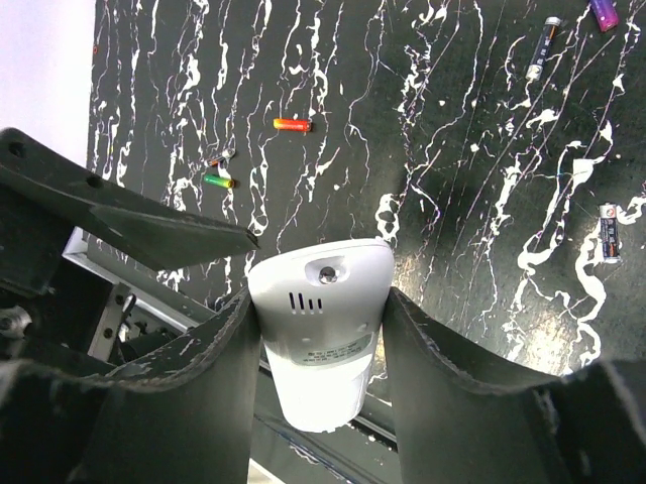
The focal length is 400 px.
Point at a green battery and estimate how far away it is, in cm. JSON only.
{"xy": [212, 178], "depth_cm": 48.0}
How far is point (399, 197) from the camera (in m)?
0.366
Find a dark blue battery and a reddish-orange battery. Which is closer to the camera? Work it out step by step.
Dark blue battery: at (609, 209), depth ~ 27.7 cm
Reddish-orange battery: at (293, 125), depth ~ 41.0 cm
Comparison: 27.7 < 41.0
Answer: dark blue battery
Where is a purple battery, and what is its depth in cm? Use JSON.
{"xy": [609, 19], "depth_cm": 26.5}
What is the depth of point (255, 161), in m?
0.453
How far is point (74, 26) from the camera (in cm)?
59.5
